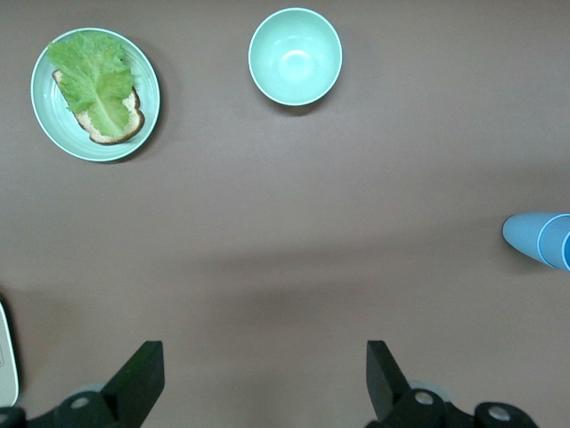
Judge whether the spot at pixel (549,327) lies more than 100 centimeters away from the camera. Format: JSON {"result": false}
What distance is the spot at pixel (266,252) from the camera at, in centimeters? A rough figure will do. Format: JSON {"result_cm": 59}
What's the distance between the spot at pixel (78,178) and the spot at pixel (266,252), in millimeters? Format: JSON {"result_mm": 341}
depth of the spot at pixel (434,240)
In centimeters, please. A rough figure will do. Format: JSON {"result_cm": 59}
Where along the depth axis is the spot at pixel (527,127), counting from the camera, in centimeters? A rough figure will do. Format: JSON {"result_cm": 56}
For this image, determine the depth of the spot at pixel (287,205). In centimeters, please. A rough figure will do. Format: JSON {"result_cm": 58}
